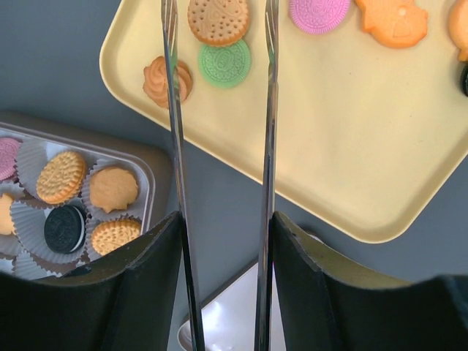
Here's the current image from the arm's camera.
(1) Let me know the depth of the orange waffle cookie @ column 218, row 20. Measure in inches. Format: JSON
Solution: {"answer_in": 8.7}
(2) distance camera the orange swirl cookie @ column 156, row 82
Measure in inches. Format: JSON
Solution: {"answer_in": 9.3}
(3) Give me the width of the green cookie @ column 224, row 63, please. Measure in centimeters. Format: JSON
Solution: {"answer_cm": 4.3}
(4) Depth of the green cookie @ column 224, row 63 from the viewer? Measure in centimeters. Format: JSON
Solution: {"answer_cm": 23.6}
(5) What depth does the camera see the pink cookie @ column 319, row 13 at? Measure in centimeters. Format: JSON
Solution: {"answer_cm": 21.8}
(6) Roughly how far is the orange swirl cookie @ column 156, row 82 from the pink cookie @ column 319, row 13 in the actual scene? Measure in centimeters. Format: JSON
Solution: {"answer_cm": 14.0}
